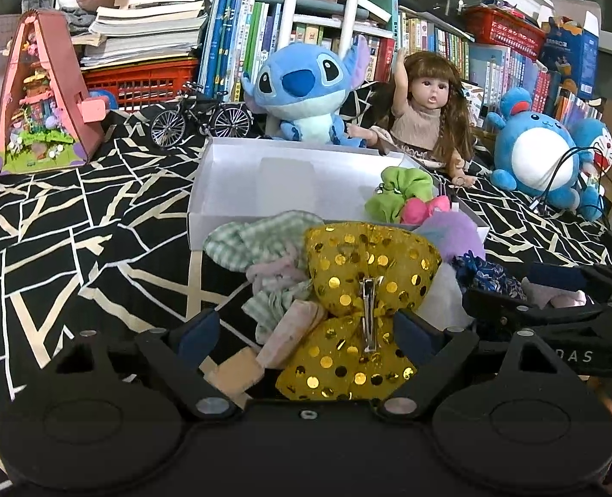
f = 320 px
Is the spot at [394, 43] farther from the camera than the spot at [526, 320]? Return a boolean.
true
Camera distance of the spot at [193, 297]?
roughly 22 centimetres
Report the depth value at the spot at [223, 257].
roughly 21 centimetres
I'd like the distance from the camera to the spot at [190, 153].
roughly 45 centimetres
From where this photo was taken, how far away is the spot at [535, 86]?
roughly 62 centimetres
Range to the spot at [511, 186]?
roughly 55 centimetres
